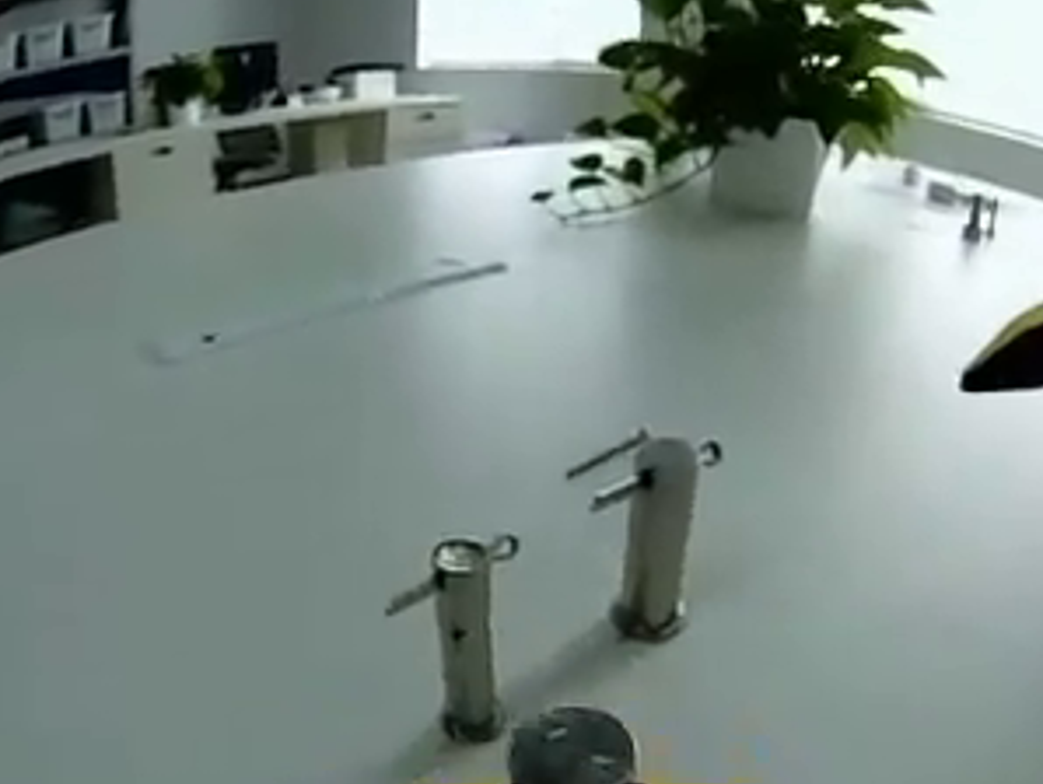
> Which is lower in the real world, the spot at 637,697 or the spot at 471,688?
The spot at 637,697 is lower.
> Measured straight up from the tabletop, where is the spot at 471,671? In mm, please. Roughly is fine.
Its height is 28 millimetres.
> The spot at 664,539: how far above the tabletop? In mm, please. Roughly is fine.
Its height is 40 millimetres.
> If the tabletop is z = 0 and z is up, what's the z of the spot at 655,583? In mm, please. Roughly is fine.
It's 23 millimetres up.
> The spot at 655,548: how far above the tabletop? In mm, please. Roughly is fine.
It's 36 millimetres up.
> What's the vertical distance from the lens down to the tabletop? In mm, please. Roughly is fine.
The camera is at 173 millimetres.
